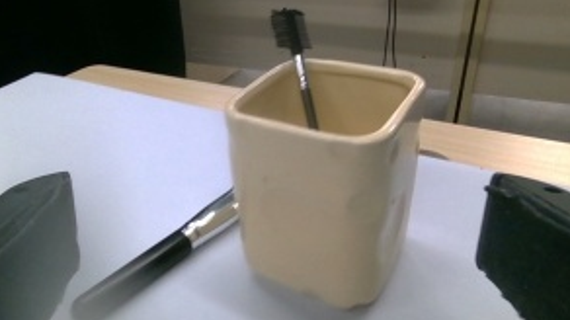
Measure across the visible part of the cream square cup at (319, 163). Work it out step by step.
Actual span ≈ 12.9 cm
Edges: (273, 280), (359, 65)
Span in pixels = √((359 − 273)² + (280 − 65)²) = 232 px
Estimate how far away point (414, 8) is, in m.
1.302
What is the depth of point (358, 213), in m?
0.186
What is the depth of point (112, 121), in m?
0.458
